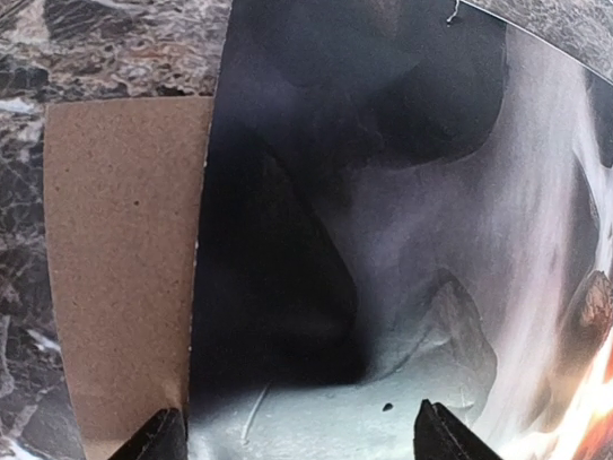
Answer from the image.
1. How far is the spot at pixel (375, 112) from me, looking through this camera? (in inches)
The spot at pixel (375, 112) sits about 4.0 inches away.
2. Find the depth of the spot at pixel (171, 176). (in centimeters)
The camera is 9.0 centimeters from the spot at pixel (171, 176).
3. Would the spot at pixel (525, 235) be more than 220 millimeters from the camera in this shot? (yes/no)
no
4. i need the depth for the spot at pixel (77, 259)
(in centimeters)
Close to 8.6 centimeters.
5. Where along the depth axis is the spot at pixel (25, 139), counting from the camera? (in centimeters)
Somewhere near 7.9 centimeters.
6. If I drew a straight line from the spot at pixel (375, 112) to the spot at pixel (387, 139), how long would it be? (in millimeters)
Close to 8 millimeters.
